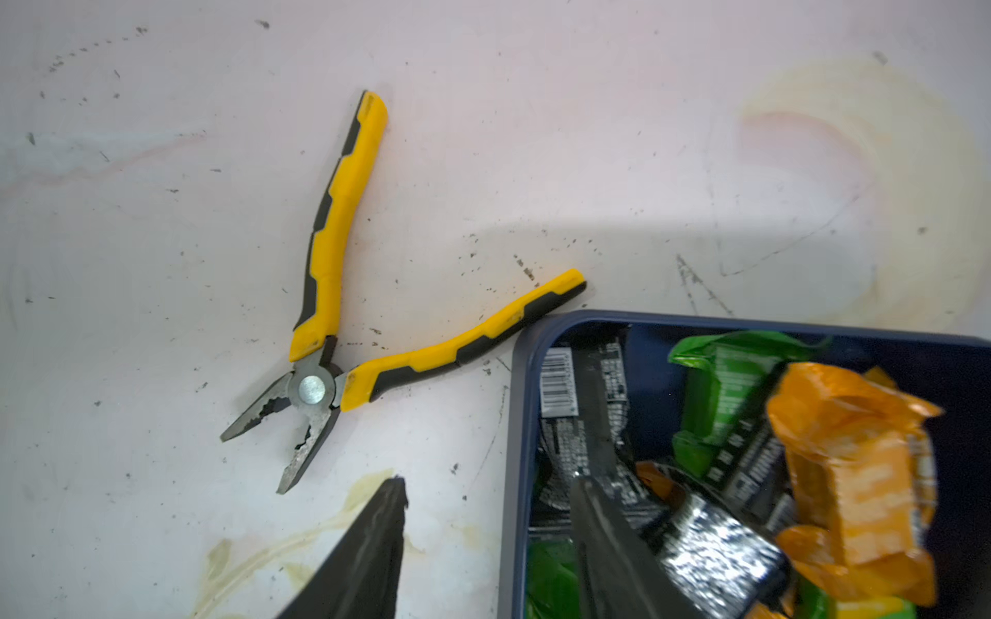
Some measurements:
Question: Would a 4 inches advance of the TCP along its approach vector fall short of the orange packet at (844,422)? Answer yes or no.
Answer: no

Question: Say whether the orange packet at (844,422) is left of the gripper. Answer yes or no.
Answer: no

